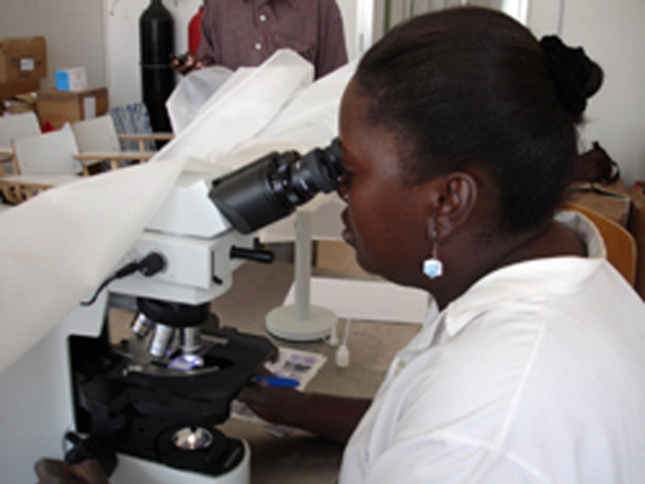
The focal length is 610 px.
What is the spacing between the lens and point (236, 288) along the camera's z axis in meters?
1.54

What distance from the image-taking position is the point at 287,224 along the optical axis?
1.44 metres

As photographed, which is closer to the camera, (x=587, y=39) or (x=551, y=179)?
(x=551, y=179)

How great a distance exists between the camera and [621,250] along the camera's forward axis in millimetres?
1479

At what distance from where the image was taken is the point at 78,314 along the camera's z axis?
83cm

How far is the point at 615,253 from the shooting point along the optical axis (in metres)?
1.50

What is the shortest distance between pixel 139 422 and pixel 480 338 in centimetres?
55

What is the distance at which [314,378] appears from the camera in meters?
1.14

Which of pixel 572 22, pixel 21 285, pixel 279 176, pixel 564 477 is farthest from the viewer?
pixel 572 22

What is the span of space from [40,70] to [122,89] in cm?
69

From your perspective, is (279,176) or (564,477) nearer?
(564,477)

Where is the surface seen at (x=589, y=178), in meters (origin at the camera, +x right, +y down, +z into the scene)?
(0.34, -0.08, 0.77)

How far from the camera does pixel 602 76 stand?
67cm

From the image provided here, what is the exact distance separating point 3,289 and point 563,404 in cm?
52

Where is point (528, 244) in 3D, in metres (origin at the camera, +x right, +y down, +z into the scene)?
(0.23, 0.00, 0.68)

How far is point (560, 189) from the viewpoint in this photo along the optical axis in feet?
2.17

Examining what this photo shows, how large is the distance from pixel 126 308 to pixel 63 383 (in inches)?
5.3

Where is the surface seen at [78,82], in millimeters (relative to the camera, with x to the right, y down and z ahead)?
(-1720, -1126, 4285)

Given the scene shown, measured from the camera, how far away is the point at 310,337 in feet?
4.17

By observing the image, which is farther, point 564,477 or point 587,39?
point 587,39

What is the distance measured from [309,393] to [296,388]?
1.5 inches

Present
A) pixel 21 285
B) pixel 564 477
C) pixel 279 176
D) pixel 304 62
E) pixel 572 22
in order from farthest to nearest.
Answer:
pixel 572 22 > pixel 304 62 > pixel 279 176 > pixel 21 285 > pixel 564 477

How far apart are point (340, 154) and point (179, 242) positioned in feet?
0.74
